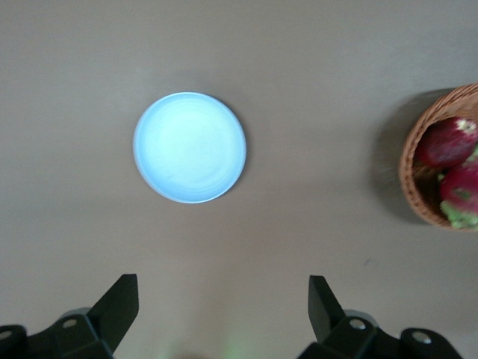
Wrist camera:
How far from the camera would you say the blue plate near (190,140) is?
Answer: 0.532 m
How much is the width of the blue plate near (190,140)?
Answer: 0.202 m
